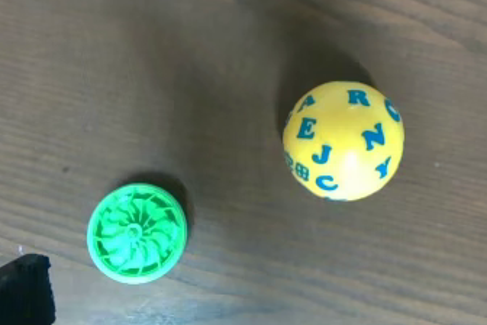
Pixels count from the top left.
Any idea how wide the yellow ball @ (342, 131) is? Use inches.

2.4 in

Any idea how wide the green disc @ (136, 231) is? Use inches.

2.0 in

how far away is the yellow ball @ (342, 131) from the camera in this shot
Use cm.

23.2 cm

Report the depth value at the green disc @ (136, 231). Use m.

0.248 m

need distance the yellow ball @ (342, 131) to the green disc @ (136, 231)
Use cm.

12.0 cm

